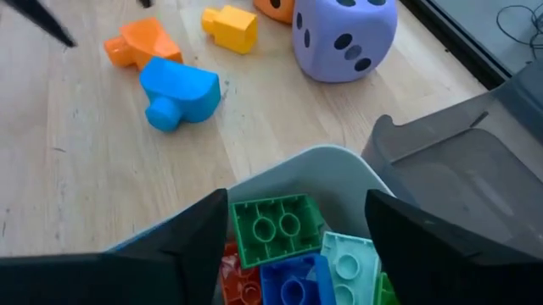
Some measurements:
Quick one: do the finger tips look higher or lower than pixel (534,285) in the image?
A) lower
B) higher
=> B
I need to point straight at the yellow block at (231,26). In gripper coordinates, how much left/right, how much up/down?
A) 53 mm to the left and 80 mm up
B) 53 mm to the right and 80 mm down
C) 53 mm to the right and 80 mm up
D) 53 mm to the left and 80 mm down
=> A
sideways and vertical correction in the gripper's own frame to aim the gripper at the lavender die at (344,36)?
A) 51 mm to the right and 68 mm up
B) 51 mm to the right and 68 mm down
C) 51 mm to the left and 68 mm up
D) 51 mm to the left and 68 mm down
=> A
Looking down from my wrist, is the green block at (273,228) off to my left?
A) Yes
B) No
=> A
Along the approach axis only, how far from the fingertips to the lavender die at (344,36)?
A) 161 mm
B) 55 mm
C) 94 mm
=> A
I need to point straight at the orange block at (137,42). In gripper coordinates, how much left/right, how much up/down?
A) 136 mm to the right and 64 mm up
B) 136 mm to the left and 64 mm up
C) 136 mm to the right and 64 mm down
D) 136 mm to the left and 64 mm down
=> B
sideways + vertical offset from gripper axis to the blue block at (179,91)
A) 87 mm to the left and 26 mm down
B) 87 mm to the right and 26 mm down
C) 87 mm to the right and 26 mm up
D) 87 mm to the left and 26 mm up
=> D
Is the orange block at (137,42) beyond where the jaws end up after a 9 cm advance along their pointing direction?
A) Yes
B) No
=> A
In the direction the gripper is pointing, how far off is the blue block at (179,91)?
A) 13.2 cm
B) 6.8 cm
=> A
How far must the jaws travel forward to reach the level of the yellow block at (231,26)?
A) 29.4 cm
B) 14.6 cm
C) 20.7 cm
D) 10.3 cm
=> C
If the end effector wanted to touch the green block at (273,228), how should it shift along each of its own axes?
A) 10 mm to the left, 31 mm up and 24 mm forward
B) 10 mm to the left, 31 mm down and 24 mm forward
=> B
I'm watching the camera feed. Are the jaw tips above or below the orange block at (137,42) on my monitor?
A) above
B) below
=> B
